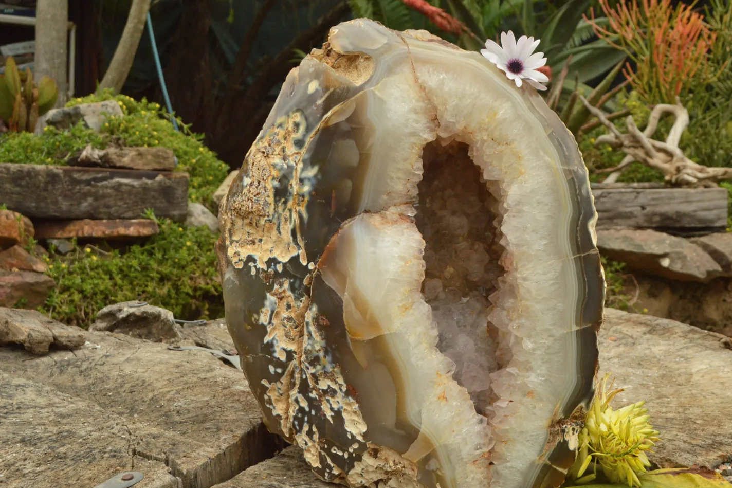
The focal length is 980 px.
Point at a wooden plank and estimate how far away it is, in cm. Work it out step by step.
Pixel: (662, 208)
Endpoints: (595, 205), (726, 208)
Size in pixels = √((726 − 595)² + (208 − 205)²) = 131 px
Physical size ≈ 19.7 cm
Depth = focal length × physical size ÷ size in pixels = 980 × 19.7 ÷ 131 = 147.4 cm
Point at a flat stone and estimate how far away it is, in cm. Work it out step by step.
Pixel: (658, 254)
Endpoints: (597, 238), (719, 271)
Size in pixels = √((719 − 597)² + (271 − 238)²) = 126 px
Physical size ≈ 18.3 cm
Depth = focal length × physical size ÷ size in pixels = 980 × 18.3 ÷ 126 = 142.3 cm
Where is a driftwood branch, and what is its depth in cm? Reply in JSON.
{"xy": [659, 150], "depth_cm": 154.3}
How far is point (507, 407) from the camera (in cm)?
75.4
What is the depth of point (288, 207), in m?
0.75
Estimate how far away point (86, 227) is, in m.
1.33
